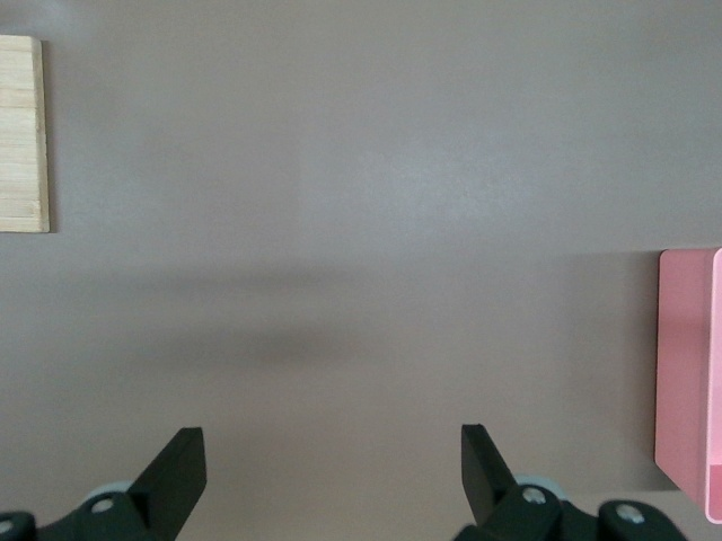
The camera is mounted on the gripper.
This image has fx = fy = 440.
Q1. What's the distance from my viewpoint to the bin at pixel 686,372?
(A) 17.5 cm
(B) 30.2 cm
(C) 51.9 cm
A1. (C)

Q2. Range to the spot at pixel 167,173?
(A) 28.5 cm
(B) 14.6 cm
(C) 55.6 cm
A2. (C)

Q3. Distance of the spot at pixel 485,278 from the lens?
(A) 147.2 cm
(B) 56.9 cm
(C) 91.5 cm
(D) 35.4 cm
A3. (B)

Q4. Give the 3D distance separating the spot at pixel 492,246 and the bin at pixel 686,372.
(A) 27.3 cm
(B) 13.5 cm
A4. (A)

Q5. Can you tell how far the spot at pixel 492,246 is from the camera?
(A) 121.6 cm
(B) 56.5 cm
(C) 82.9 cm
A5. (B)

